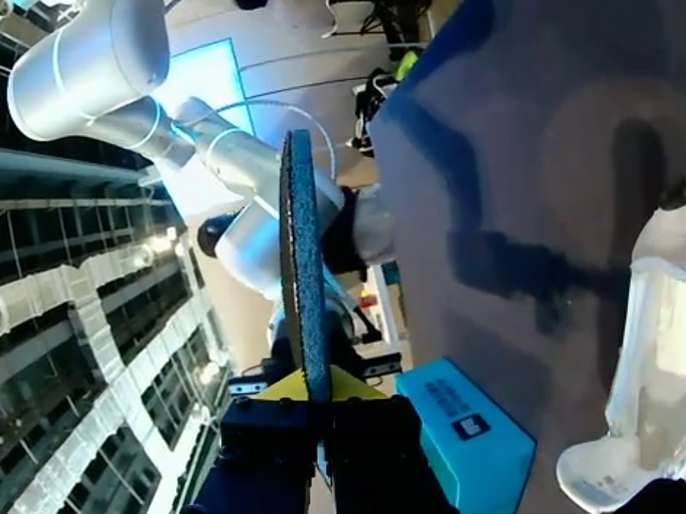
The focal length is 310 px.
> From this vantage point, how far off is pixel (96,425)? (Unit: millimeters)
2728 millimeters
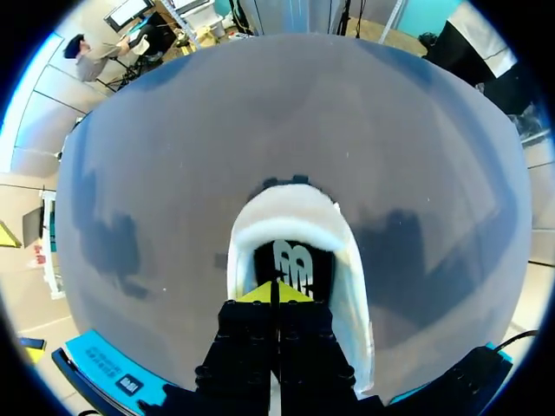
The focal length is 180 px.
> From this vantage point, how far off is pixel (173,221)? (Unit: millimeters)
201 millimeters
